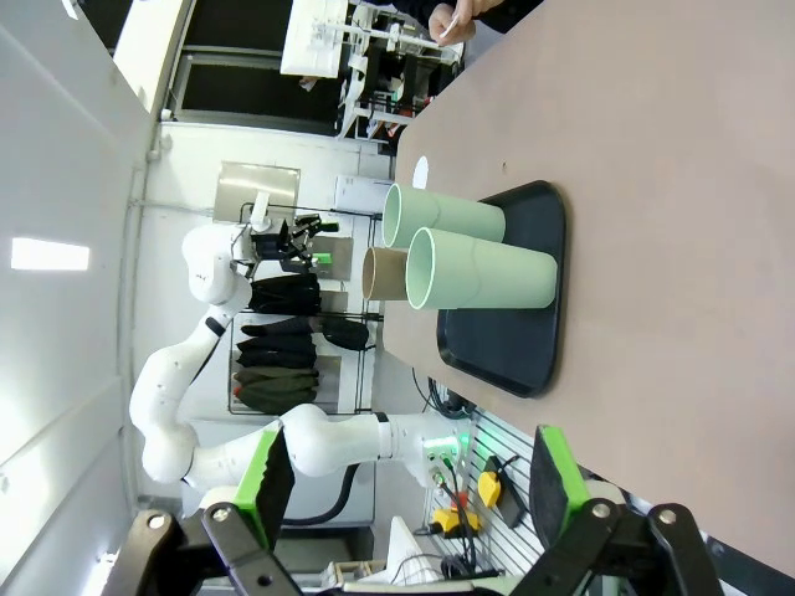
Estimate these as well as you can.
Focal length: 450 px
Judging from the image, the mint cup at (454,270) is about 17.2 cm long.
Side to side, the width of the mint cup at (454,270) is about 7.1 cm.
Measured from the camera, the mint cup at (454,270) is 43.9 cm away.
